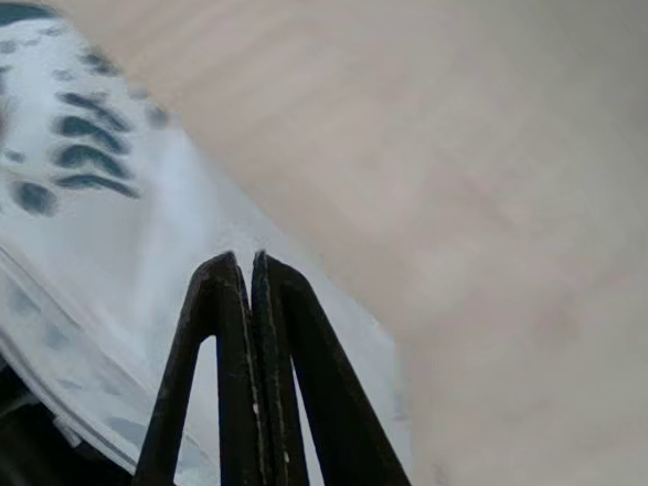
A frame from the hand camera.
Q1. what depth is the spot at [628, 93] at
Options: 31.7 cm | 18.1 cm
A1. 31.7 cm

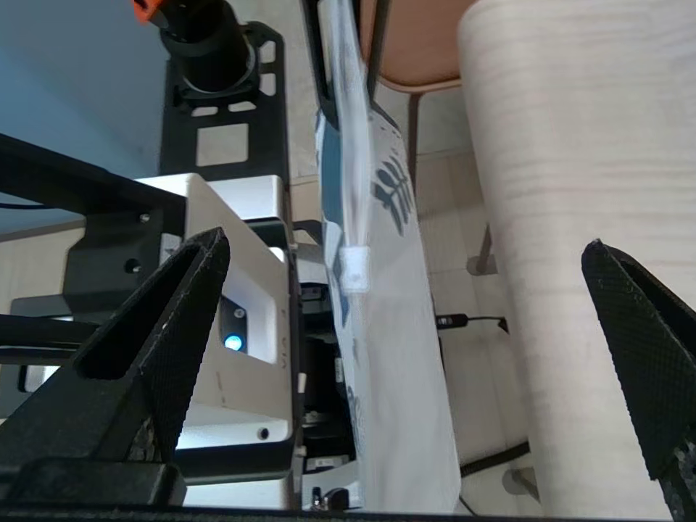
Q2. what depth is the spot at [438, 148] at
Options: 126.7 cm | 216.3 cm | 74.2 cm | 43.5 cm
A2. 126.7 cm

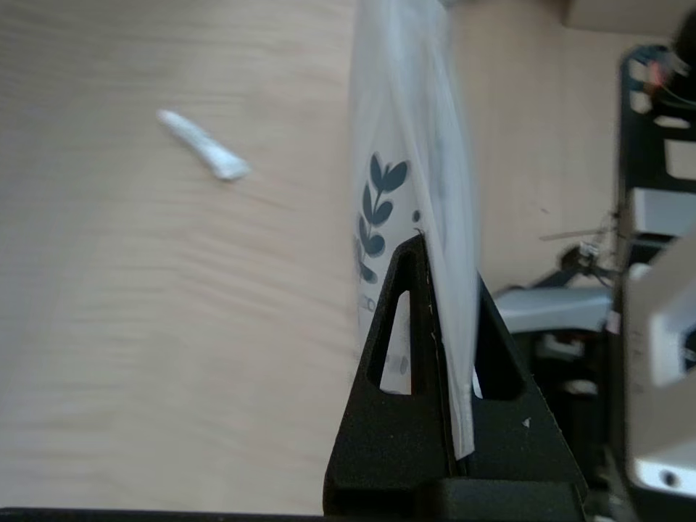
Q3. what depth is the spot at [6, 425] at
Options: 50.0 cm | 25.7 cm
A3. 25.7 cm

